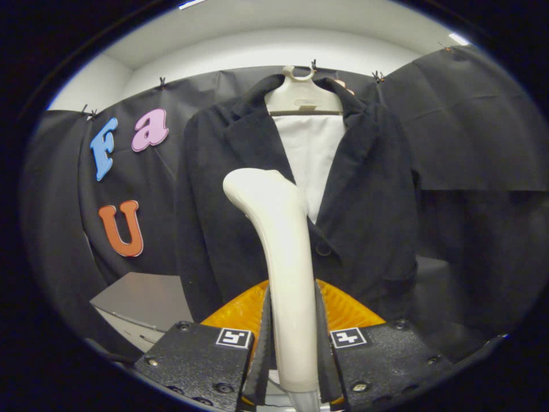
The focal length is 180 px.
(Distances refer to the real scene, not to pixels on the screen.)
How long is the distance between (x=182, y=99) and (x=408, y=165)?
0.893 metres

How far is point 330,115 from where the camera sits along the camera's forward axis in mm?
250

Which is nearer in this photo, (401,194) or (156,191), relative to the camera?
(401,194)

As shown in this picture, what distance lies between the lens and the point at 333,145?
0.241m

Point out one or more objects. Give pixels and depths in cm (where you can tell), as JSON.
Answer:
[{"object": "dark jacket", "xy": [370, 206], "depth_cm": 24.0}, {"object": "garment steamer", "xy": [282, 240], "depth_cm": 12.5}, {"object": "pale hanger", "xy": [303, 97]}]

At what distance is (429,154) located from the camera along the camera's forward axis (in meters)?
0.503

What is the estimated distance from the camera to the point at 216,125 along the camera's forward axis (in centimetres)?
24.9

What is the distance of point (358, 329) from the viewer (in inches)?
2.29

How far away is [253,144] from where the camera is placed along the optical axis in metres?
0.234

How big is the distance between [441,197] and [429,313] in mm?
691

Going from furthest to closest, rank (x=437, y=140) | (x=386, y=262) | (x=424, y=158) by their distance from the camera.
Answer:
(x=424, y=158), (x=437, y=140), (x=386, y=262)

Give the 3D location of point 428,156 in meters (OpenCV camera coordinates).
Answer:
(0.605, -0.234, 0.514)

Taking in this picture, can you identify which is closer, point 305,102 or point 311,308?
point 311,308

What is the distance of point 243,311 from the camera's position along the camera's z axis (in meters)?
0.091

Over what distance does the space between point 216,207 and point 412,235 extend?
30.8cm

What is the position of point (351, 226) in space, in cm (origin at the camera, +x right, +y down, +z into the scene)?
(10.7, 3.3, 24.1)

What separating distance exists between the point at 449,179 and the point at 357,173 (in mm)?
557

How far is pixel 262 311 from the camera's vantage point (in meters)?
0.092
